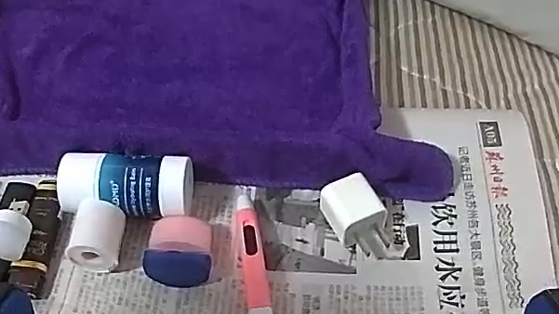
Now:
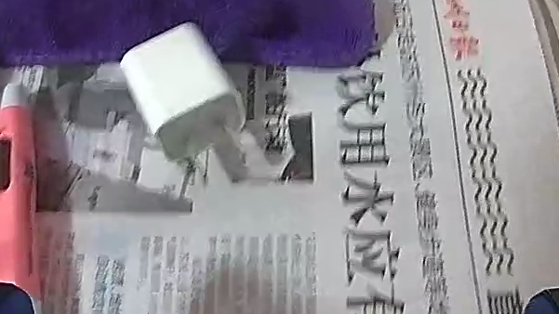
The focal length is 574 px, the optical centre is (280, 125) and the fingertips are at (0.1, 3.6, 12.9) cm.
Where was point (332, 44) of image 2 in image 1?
[429, 188]
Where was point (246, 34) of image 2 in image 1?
[384, 180]
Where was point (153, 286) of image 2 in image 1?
[337, 310]
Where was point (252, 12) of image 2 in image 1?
[390, 169]
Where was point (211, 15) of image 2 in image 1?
[370, 169]
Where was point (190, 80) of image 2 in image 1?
[363, 203]
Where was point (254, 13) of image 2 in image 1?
[391, 170]
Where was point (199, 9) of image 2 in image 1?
[363, 165]
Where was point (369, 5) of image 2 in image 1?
[451, 168]
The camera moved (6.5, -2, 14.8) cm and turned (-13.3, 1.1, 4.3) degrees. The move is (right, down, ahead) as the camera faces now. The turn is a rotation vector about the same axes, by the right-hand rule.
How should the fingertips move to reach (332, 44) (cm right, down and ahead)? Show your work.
Match in image 1: (429, 188)
Lens distortion: too large to triangulate
Depth by eye ≈ 18.0 cm
Right of the camera = (x − centre x) × depth / focal length = (332 − 280) × 18.0 / 574 = 1.6 cm
Down from the camera = (y − centre y) × depth / focal length = (44 − 125) × 18.0 / 574 = -2.5 cm
Offset = (right, down, depth) − fingertips = (1.6, -2.5, 18.0) − (0.1, 3.6, 12.9) = (1.5, -6.1, 5.1) cm
Between the fingers? no
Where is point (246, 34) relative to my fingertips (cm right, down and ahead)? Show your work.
Match in image 1: (384, 180)
Lens distortion: small
Without the rotation = (384, 180) rotated by (13.3, -1.1, -4.3) degrees = (372, 39)
Shift in x = 372 − 246 = 126 px
Pixels from centre = 372 − 280 = 92 px
Depth = (focal length × move right − pixels from centre × move ahead) / shift = (574 × 6.5 − 92 × 14.8) / 126 = (3731 − 1361.6) / 126 = 2369.4 / 126 = 18.8 cm
Right of the camera = (x − centre x) × depth / focal length = (246 − 280) × 18.8 / 574 = -1.1 cm
Down from the camera = (y − centre y) × depth / focal length = (34 − 125) × 18.8 / 574 = -3.0 cm
Offset = (right, down, depth) − fingertips = (-1.1, -3.0, 18.8) − (0.1, 3.6, 12.9) = (-1.2, -6.6, 5.9) cm
Between the fingers? no
